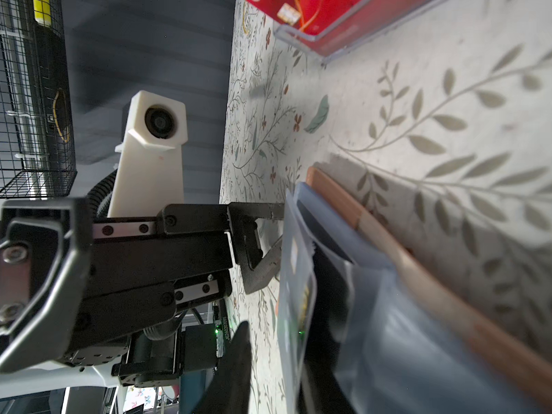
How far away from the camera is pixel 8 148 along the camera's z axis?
445 millimetres

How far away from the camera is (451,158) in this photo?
0.06 metres

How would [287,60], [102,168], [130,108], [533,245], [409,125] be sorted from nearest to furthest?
[533,245] → [409,125] → [130,108] → [287,60] → [102,168]

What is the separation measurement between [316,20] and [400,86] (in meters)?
0.05

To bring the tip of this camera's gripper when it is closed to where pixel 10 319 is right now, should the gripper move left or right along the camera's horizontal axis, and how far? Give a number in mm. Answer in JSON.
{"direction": "left", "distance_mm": 100}

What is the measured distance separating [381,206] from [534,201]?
0.134 ft

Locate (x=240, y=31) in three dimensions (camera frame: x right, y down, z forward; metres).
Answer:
(-0.057, -0.269, 0.372)

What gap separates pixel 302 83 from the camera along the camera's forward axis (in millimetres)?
154

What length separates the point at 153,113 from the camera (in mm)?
156

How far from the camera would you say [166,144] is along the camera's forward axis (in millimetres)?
161

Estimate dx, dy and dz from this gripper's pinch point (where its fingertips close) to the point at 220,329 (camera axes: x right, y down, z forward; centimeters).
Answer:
(-9.0, 14.2, 29.2)

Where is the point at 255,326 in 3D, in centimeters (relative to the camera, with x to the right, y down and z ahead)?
(-2.1, 11.2, 23.5)

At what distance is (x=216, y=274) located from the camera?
0.18 m

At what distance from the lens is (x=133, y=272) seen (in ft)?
0.45

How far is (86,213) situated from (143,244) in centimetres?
9.0

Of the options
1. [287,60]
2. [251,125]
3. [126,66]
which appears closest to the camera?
[287,60]

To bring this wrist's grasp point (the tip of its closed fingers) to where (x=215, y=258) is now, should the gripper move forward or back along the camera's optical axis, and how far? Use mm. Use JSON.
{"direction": "forward", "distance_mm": 80}

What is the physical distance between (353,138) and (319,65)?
0.188 ft

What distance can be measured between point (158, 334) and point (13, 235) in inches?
4.53

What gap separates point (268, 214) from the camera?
0.15 m

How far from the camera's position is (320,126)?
12.9 centimetres

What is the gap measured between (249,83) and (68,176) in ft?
1.26

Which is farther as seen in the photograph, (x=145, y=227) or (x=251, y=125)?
(x=251, y=125)

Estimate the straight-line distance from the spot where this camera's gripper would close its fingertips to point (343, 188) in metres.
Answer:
0.07

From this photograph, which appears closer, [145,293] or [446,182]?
[446,182]

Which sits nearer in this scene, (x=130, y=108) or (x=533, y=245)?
(x=533, y=245)

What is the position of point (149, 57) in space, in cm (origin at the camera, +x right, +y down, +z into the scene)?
(-26.5, -29.4, 47.7)
